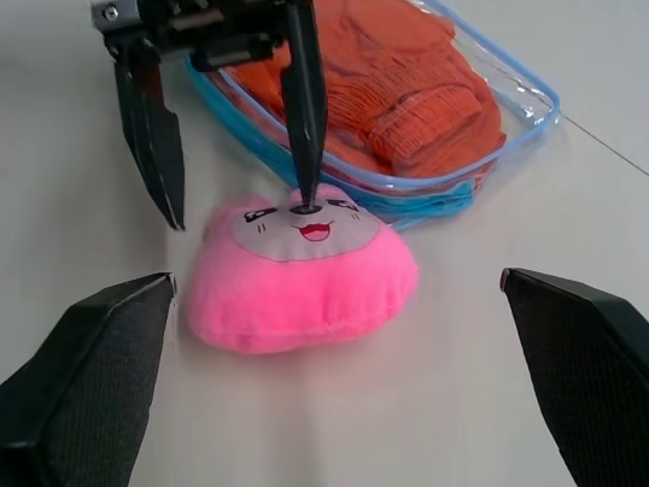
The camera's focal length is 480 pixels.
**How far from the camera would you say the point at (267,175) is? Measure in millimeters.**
265 mm

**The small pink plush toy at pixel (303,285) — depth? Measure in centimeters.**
17.7 cm

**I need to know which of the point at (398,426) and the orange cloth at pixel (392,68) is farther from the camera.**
the orange cloth at pixel (392,68)

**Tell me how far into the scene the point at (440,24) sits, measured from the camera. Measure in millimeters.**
332 mm

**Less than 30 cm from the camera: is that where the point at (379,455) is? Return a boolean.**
true

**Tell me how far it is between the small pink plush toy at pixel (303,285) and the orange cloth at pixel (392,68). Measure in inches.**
7.3 in

